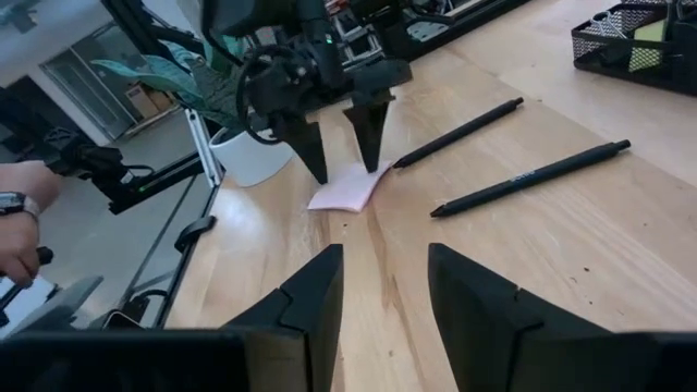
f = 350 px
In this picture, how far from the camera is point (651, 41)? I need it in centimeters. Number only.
26.9
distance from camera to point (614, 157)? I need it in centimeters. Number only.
24.9
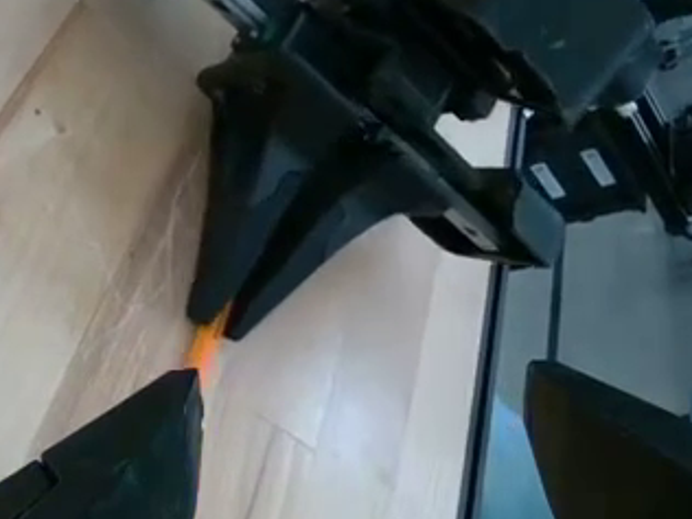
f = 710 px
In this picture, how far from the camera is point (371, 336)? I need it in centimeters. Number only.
27.8
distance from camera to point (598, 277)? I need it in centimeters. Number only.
298.5
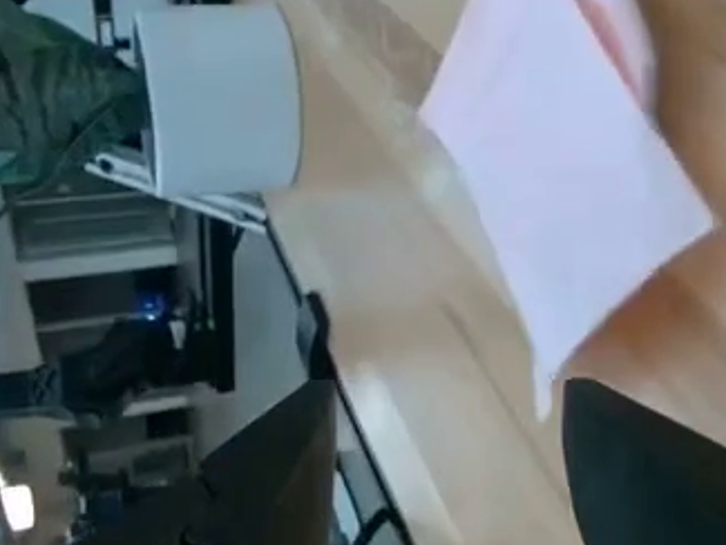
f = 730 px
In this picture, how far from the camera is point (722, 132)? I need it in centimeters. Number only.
11.7
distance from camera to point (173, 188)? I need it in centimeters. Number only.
37.2
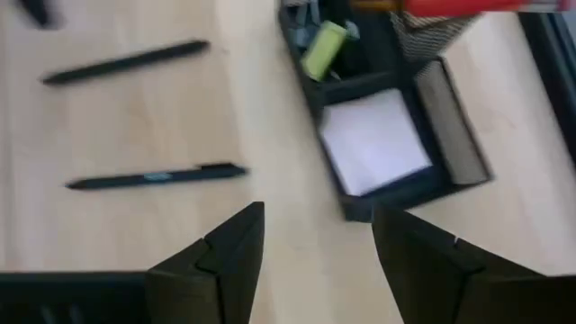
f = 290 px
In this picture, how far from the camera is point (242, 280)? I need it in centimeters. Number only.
7.5
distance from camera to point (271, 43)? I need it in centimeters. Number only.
27.1
